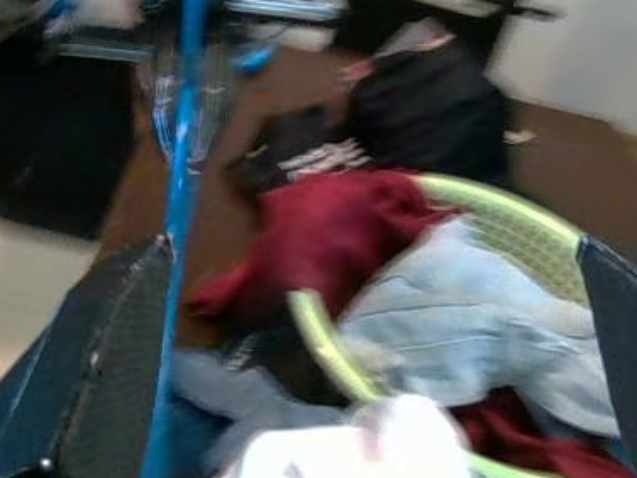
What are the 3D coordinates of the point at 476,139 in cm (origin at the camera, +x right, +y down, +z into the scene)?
(15.1, -9.5, 65.3)

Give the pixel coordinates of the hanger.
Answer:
(187, 109)

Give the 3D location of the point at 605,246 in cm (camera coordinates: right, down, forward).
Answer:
(4.3, 0.1, 10.4)

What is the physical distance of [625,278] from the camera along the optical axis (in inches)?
3.79

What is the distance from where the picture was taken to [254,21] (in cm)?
29.7

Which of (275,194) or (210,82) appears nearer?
(210,82)

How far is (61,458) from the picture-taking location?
0.070 metres

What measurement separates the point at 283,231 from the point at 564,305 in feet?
0.706

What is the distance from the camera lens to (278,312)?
527 millimetres

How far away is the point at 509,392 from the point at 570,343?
0.175 feet

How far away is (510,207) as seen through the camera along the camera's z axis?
0.602m

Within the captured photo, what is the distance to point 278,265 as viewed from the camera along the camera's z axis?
0.502 metres

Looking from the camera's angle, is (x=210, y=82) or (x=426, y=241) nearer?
(x=210, y=82)

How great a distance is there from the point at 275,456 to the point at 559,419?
0.211 metres

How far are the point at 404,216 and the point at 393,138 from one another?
10.1 centimetres

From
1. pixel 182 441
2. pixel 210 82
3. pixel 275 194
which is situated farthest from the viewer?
pixel 275 194

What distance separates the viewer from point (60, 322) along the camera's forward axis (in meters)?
0.085

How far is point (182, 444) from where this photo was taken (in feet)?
1.361
